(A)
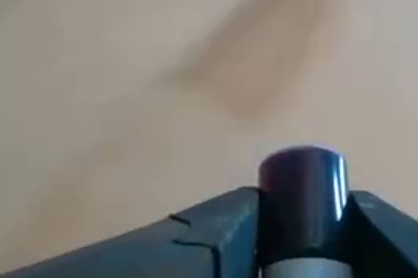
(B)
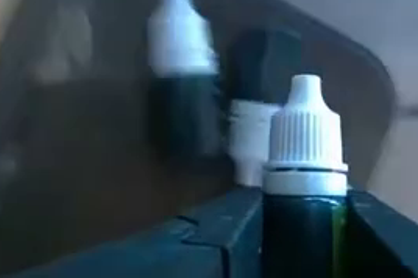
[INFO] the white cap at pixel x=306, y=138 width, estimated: 14 mm
